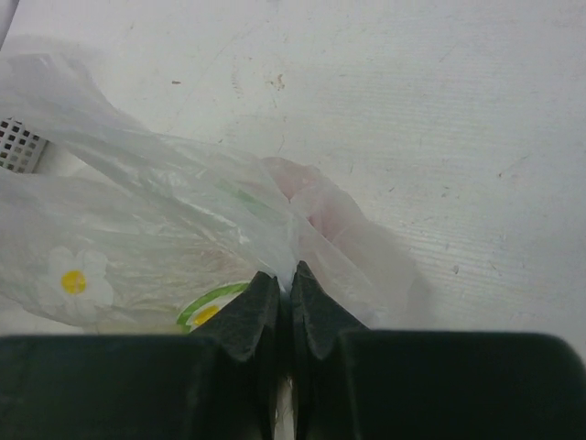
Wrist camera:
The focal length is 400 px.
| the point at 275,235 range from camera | 153 millimetres. |
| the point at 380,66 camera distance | 315 millimetres. |
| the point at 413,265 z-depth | 269 millimetres. |
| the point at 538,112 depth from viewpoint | 257 millimetres. |
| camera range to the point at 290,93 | 347 millimetres. |
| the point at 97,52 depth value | 490 millimetres. |
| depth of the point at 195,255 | 171 millimetres. |
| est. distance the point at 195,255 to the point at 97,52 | 438 millimetres. |
